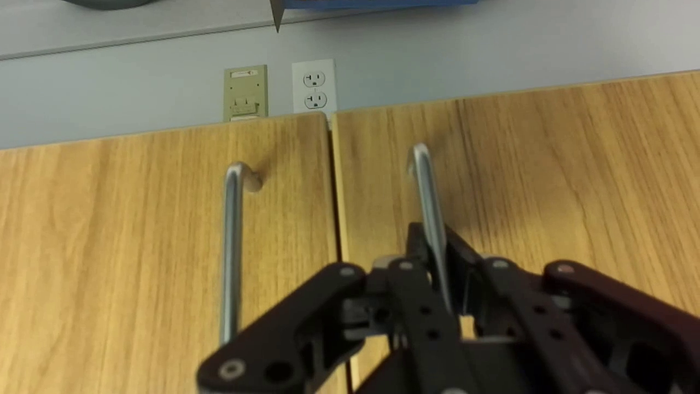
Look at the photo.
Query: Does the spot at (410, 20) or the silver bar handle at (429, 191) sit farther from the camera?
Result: the spot at (410, 20)
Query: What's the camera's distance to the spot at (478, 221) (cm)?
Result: about 17.7 centimetres
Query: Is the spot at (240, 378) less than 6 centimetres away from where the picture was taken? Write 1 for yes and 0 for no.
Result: 0
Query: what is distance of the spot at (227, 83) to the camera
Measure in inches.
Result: about 25.1 inches
